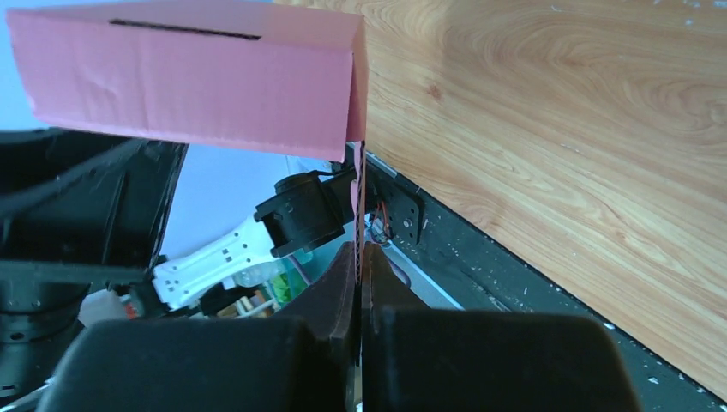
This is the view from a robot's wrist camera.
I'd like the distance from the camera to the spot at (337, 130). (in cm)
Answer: Around 9.3 cm.
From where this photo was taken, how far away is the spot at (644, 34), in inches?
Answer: The spot at (644, 34) sits about 7.5 in away.
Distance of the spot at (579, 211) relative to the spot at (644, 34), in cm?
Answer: 11.8 cm or so.
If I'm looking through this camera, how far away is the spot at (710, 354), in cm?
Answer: That's 22.7 cm.
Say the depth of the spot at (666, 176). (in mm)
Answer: 207 mm, roughly.
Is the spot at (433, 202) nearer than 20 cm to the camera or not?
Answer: No
